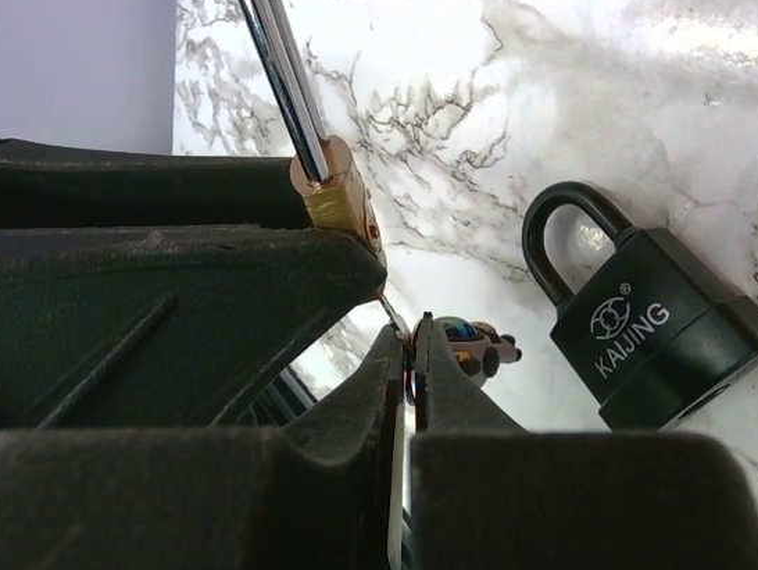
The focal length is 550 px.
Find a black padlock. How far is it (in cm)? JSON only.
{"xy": [658, 337], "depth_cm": 15.6}
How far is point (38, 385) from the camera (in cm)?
9.2
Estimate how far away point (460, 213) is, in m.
0.249
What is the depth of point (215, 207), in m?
0.115
